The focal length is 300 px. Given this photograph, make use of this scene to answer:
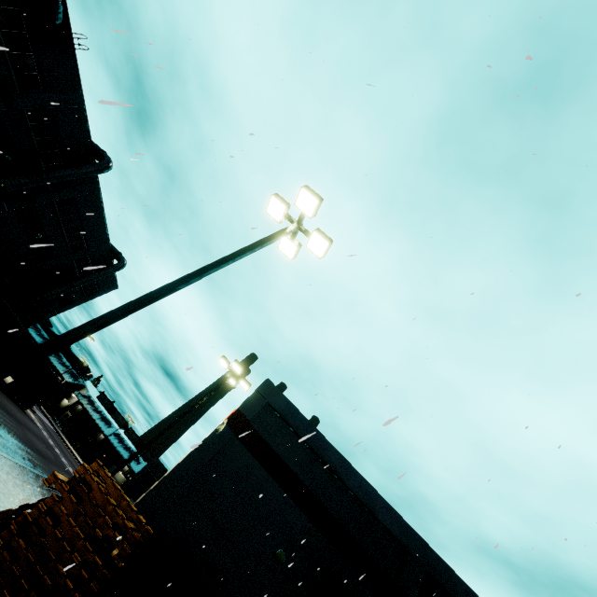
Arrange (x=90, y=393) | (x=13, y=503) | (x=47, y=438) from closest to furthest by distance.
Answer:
1. (x=13, y=503)
2. (x=47, y=438)
3. (x=90, y=393)

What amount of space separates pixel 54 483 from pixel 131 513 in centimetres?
163

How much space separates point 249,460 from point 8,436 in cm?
1637

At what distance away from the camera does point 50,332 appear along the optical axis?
7419cm

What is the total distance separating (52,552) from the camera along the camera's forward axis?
18.2 feet

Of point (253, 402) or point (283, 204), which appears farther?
point (253, 402)

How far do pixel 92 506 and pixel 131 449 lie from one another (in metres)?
79.0

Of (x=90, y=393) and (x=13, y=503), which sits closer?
(x=13, y=503)

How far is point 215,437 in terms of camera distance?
49.0 ft

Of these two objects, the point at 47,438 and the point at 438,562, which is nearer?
the point at 438,562

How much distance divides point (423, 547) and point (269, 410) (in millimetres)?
10222

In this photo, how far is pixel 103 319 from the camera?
544cm

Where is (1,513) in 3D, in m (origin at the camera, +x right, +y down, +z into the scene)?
(-5.94, 4.30, 5.96)

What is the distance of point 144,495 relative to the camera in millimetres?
12680

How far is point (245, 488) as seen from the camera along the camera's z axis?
46.7 ft

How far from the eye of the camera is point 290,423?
651 inches

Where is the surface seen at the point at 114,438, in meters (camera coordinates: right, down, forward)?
(-41.35, 31.51, 67.00)

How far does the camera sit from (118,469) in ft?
42.8

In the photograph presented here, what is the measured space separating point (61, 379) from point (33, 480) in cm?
6813

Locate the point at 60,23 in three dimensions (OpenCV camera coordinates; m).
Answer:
(-16.09, -18.55, 20.16)

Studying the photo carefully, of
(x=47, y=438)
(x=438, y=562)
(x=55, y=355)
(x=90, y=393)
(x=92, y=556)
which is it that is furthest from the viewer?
(x=90, y=393)

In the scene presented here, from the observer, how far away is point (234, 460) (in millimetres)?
14781

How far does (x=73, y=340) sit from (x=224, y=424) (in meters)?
11.8
